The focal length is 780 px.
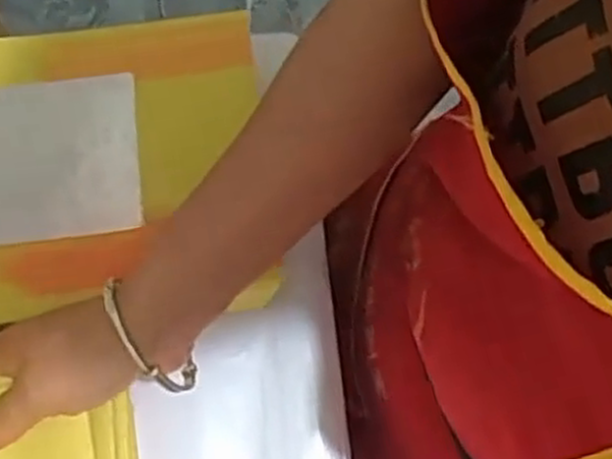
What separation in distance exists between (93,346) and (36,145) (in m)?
0.138

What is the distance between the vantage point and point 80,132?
0.426 m

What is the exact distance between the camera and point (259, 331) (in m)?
0.464

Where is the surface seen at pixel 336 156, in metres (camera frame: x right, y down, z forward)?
(0.013, -0.033, 0.343)

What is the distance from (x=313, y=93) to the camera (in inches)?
13.21

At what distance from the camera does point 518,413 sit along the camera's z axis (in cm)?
28.1

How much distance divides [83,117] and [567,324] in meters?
0.288

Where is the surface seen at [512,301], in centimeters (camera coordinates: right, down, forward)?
(7.1, 2.4, 28.1)

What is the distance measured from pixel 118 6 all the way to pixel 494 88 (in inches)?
59.46

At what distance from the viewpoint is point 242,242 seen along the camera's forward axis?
1.148ft

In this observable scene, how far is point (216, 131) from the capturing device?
1.378 feet

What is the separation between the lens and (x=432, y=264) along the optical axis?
355mm

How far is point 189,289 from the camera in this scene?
350mm

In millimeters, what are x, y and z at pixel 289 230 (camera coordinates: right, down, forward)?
(-8, 0, 353)

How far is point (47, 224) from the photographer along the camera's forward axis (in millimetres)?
412

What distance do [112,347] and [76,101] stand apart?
0.516ft
